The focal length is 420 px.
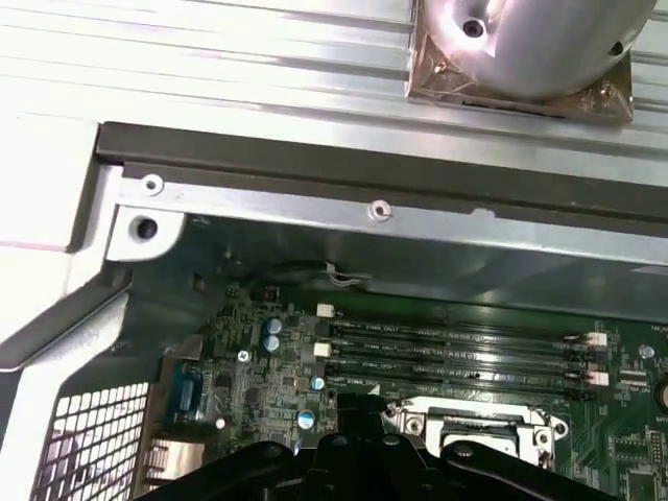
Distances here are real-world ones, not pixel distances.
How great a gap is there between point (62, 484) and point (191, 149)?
0.113 m

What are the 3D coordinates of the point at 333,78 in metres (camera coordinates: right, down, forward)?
(0.001, -0.124, 0.290)

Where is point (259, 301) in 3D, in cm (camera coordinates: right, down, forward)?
(-4.1, 2.6, 23.3)

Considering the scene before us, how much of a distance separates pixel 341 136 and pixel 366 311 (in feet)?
0.402

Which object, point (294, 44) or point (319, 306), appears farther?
point (294, 44)

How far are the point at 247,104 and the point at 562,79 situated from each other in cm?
20.9

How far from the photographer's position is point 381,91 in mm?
290

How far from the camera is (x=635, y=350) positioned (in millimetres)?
236

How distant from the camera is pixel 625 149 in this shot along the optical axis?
286 mm

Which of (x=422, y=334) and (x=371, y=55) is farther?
(x=371, y=55)

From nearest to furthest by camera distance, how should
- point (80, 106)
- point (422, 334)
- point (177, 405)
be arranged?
point (177, 405) → point (422, 334) → point (80, 106)

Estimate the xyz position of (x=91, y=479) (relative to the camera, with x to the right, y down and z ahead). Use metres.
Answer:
(-0.084, 0.079, 0.144)

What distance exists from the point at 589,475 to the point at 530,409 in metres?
0.046

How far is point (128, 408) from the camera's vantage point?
0.554 feet

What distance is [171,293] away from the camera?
13.1 centimetres

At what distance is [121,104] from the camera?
0.274 metres

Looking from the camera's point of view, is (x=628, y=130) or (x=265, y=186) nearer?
(x=265, y=186)

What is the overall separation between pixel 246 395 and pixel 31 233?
0.158 m

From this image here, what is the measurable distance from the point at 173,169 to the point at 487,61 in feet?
0.821

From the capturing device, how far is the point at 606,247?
91mm

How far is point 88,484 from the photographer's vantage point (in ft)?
0.468

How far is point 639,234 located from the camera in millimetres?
91

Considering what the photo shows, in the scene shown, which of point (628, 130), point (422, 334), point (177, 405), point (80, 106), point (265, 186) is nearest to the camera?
point (265, 186)
